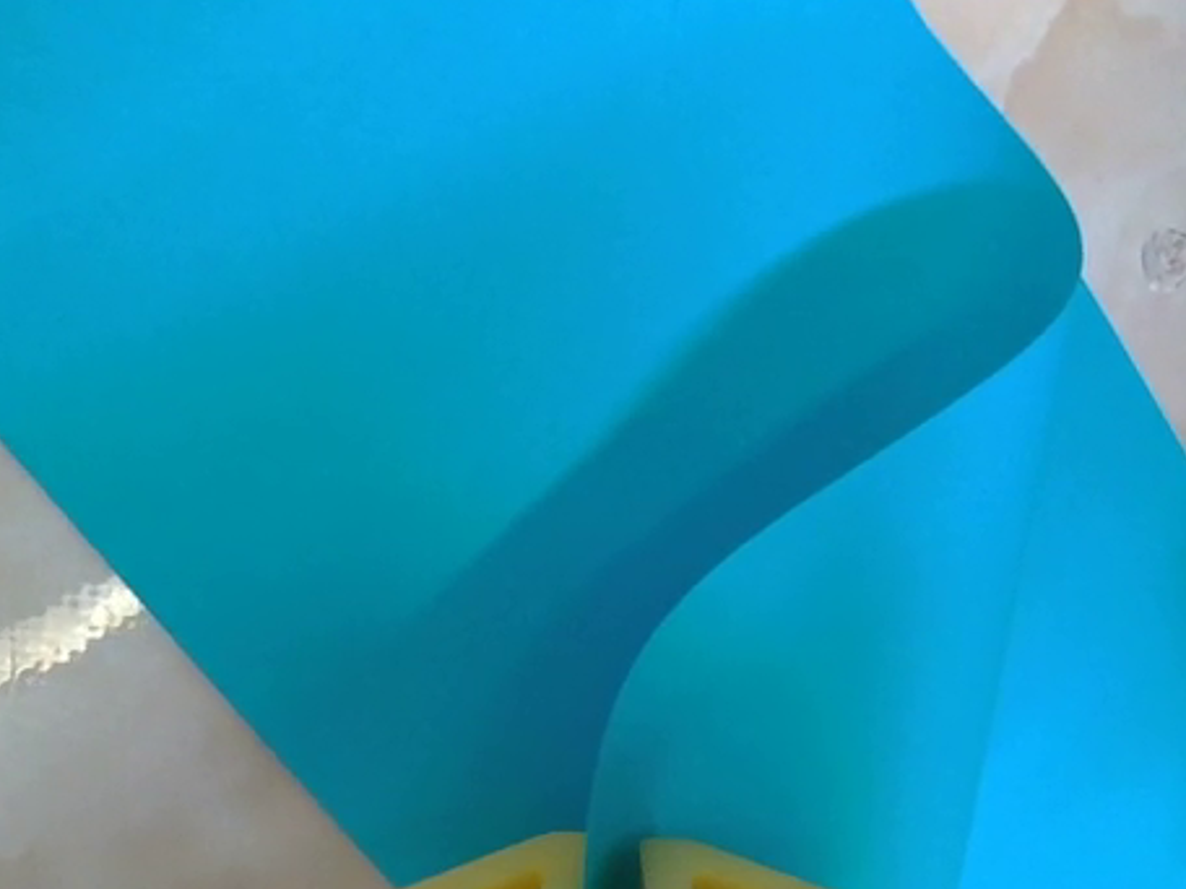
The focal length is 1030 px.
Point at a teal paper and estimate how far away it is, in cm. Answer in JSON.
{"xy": [430, 261], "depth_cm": 9.5}
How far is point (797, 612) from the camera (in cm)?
10.2
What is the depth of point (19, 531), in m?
0.090
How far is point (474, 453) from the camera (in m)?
0.097
